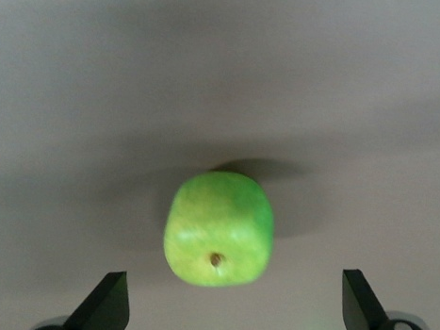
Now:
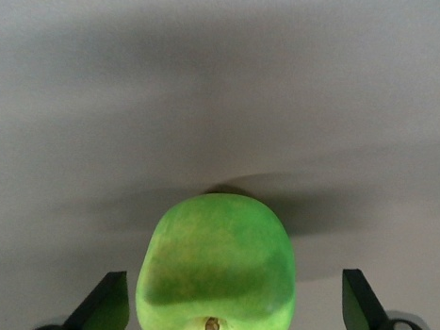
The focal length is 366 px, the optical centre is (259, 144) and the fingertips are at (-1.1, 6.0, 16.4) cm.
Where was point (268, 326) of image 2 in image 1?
[253, 260]
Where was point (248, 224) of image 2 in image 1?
[242, 193]
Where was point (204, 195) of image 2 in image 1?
[211, 172]
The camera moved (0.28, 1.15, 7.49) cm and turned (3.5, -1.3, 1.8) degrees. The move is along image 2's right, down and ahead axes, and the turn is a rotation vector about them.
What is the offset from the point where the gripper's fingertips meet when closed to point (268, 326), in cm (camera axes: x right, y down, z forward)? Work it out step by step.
Same point in image 1: (253, 260)
Lens distortion: small
Corrected for the turn = (253, 260) rotated by (-3.5, 1.3, -1.8) degrees = (265, 285)
Parallax in y = 285 - 326 = -41 px
Pixels from centre = 285 - 144 = 141 px
Depth = (focal length * move down - pixels from centre * move ahead) / parallax = (366 * 1.15 - 141 * 7.49) / (-41) = (420.9 - 1056.09) / (-41) = -635.19 / (-41) = 15.5 cm
Right of the camera = (x - centre x) * depth / focal length = (268 - 259) * 15.5 / 366 = 0.4 cm
Down from the camera = (y - centre y) * depth / focal length = (326 - 144) * 15.5 / 366 = 7.7 cm
Offset = (right, down, depth) - fingertips = (0.4, 7.7, 15.5) - (-1.1, 6.0, 16.4) = (1.5, 1.7, -0.9) cm
Would closing now pinch that exact spot? maybe
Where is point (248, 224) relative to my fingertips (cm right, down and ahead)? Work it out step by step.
Same point in image 1: (242, 193)
Lens distortion: small
Corrected for the turn = (242, 193) rotated by (-3.5, 1.3, -1.8) degrees = (252, 216)
Parallax in y = 216 - 224 = -8 px, too small to triangulate
Depth by eye ~ 17.8 cm
Right of the camera = (x - centre x) * depth / focal length = (248 - 259) * 17.8 / 366 = -0.5 cm
Down from the camera = (y - centre y) * depth / focal length = (224 - 144) * 17.8 / 366 = 3.9 cm
Offset = (right, down, depth) - fingertips = (-0.5, 3.9, 17.8) - (-1.1, 6.0, 16.4) = (0.6, -2.1, 1.4) cm
Would closing now pinch that exact spot? no
